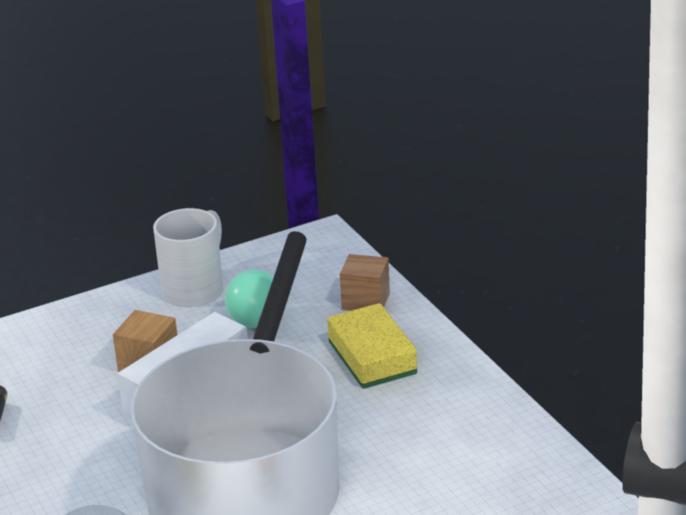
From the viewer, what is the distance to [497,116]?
13.153ft

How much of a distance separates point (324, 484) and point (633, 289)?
1.81 meters

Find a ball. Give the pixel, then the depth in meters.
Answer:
(248, 296), 1.931 meters

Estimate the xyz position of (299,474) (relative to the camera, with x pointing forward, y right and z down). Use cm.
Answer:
(162.2, -4.1, 20.4)

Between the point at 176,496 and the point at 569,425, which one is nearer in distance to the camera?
the point at 176,496

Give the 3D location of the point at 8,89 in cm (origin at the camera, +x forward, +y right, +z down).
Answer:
(425.8, -82.8, -41.6)

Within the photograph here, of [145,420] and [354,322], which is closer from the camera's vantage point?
[145,420]

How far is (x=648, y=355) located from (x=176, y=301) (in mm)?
784

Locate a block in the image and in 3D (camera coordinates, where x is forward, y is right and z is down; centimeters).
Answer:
[141,336], at (187.9, -21.9, 8.6)

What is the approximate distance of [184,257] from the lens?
197.9cm

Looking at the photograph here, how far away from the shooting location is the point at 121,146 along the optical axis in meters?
3.97

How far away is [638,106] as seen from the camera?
401.4cm

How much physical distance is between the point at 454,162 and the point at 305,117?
2.134 ft

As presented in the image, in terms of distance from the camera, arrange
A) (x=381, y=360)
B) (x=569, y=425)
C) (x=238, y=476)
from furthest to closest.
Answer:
(x=569, y=425), (x=381, y=360), (x=238, y=476)

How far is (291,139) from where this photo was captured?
330.3 cm

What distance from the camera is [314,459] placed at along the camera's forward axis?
163.1 cm

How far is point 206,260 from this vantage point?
1.99 meters

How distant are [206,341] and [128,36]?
2743 mm

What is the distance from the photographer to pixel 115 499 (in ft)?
5.67
